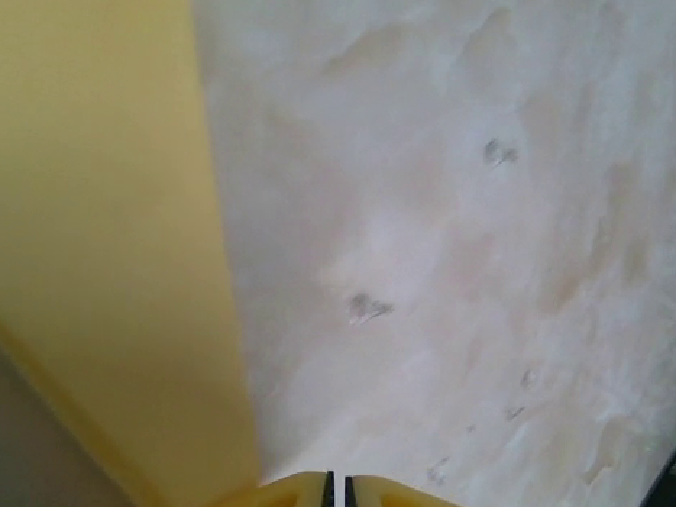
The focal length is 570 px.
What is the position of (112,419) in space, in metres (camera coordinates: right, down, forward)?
(-0.031, 0.022, 0.076)

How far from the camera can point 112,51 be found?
0.228 ft

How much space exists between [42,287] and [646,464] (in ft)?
1.028

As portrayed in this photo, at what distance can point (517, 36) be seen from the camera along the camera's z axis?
13.4 cm

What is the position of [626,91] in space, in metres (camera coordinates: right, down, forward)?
(0.093, -0.052, 0.186)

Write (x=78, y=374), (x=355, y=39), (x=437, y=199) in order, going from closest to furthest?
(x=78, y=374) → (x=355, y=39) → (x=437, y=199)

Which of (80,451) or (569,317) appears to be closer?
(80,451)

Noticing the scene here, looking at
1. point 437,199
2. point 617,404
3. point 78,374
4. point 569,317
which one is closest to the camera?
point 78,374

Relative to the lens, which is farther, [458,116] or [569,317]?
[569,317]

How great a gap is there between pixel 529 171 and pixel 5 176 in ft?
0.399

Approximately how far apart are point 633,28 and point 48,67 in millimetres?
178

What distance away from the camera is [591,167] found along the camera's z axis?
0.577 ft

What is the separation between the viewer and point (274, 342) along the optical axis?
9.4cm

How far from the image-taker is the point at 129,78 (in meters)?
0.072

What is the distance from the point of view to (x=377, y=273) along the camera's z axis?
111 mm

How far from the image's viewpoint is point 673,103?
0.222 meters

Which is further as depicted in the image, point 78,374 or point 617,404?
point 617,404

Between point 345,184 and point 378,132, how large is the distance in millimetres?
12

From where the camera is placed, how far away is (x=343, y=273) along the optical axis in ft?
0.342

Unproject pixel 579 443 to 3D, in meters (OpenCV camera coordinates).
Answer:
(0.091, 0.072, 0.209)

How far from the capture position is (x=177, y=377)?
8.2 centimetres
